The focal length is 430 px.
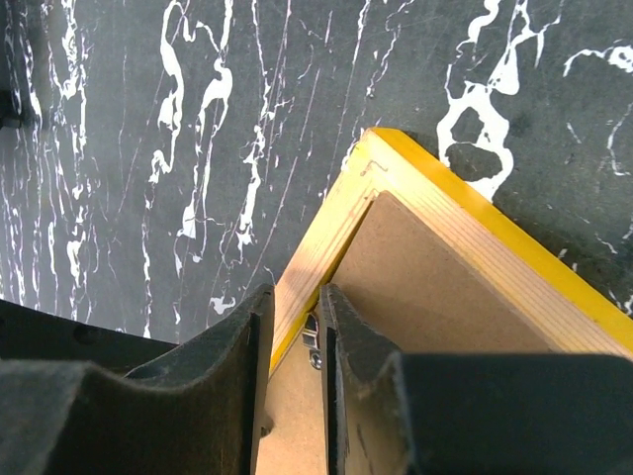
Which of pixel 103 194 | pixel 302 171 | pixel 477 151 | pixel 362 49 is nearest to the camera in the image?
pixel 477 151

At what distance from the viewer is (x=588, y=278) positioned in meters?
0.113

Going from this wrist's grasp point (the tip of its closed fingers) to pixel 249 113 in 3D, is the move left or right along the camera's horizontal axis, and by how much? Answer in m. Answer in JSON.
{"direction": "left", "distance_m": 0.022}

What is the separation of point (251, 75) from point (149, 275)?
0.152 meters

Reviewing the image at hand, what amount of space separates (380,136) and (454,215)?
0.106ft

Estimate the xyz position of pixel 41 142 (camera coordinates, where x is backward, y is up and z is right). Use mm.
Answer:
(-378, 84, -244)

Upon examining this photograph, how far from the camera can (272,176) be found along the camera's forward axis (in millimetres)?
188

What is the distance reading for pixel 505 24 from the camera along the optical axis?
0.388 feet

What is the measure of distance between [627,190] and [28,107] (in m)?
0.450

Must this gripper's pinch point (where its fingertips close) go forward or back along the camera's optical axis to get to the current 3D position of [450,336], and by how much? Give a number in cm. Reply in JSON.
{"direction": "back", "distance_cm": 1.9}

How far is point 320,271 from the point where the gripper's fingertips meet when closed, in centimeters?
1.3

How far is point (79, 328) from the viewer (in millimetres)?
151

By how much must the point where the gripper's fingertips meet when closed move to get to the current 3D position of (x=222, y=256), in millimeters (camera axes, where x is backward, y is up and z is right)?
(-72, 9, -41)

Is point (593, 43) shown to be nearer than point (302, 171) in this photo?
Yes

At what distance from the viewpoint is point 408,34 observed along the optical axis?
0.137m

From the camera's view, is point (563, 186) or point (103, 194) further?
point (103, 194)

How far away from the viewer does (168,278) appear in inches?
10.28

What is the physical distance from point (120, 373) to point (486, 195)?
13.8cm

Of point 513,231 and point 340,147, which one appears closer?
point 513,231

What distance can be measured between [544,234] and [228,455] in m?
0.099

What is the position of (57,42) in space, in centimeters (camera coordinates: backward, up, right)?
(-32.2, 14.7, -19.5)

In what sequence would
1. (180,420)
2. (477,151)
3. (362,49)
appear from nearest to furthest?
(180,420) < (477,151) < (362,49)

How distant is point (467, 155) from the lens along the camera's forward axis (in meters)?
0.130

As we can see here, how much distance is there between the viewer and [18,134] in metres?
0.416

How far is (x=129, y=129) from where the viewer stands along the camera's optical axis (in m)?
0.267

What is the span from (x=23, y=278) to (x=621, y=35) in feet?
1.853

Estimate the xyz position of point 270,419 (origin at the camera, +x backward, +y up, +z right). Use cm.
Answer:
(-19.7, -8.4, -2.1)
